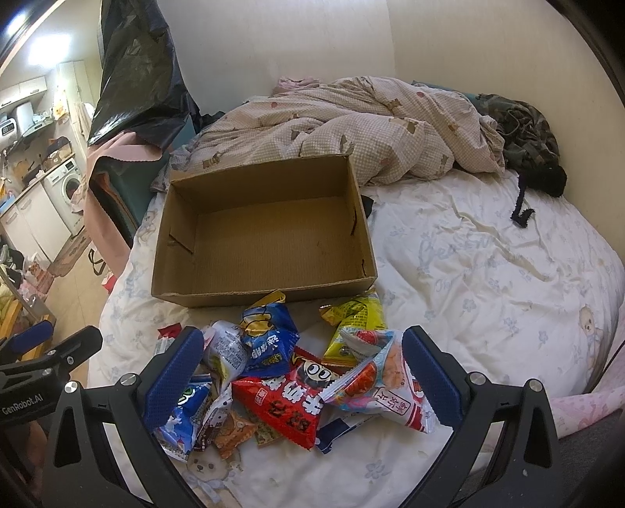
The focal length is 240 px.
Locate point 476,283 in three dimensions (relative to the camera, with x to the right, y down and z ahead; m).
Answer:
(0.260, 0.036, 0.291)

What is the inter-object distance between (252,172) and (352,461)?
388 millimetres

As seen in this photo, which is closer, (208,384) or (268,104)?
(208,384)

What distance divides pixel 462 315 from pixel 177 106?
1004 mm

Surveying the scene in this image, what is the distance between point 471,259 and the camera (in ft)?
1.066

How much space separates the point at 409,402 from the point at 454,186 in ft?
1.770

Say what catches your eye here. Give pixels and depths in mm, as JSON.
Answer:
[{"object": "open brown cardboard box", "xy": [270, 238], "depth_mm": 389}, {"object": "yellow bag", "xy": [355, 324], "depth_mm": 247}, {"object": "white bear-print sheet", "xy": [488, 273], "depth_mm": 299}, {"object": "red bag", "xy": [284, 402], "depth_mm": 195}, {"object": "blue bag", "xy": [265, 335], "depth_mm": 239}]

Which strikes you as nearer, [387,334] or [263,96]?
[387,334]

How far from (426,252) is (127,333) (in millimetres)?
524

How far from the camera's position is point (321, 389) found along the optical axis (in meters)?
0.202

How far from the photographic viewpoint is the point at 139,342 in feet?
1.001

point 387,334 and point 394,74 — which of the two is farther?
point 394,74

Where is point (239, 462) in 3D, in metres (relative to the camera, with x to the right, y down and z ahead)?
(-0.067, 0.214, 0.181)

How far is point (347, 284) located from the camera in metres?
0.263

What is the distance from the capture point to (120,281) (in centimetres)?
42.4

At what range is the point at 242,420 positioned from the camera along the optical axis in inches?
8.09

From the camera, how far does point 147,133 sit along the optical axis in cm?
54.0

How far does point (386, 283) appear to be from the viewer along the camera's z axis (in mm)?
336
